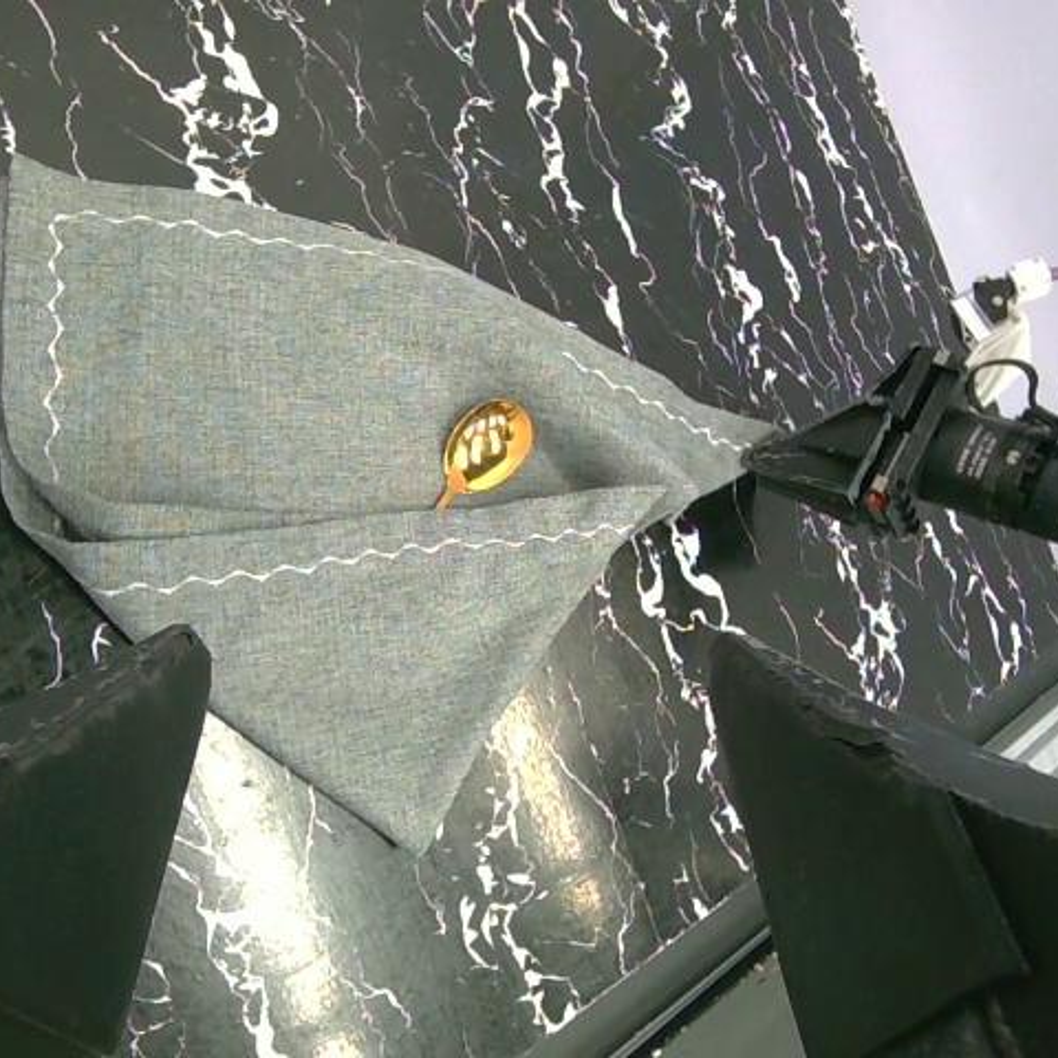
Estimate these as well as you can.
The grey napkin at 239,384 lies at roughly 41.2 cm from the camera.
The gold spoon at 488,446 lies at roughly 45.3 cm from the camera.
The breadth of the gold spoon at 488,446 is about 3.6 cm.
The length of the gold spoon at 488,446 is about 5.8 cm.
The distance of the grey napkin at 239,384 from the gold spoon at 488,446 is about 12.9 cm.
